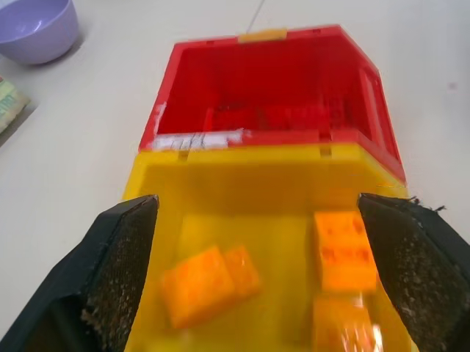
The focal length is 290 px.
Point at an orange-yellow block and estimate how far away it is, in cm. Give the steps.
Pixel: (198, 289)
Edges: (166, 305), (228, 273)
Size in pixels = √((228 − 166)² + (305 − 273)²) = 70 px
Actual size ≈ 4.3 cm
Depth = focal length × actual size ÷ size in pixels = 290 × 4.3 ÷ 70 = 17.8 cm
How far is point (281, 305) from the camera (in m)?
0.19
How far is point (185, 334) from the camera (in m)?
0.19
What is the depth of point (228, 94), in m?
0.28
